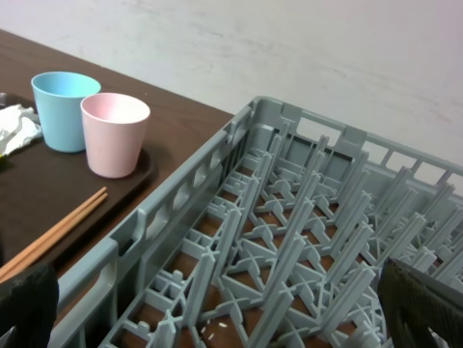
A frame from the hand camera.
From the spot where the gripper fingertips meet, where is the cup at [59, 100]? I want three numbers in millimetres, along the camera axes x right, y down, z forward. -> (-175, -114, 246)
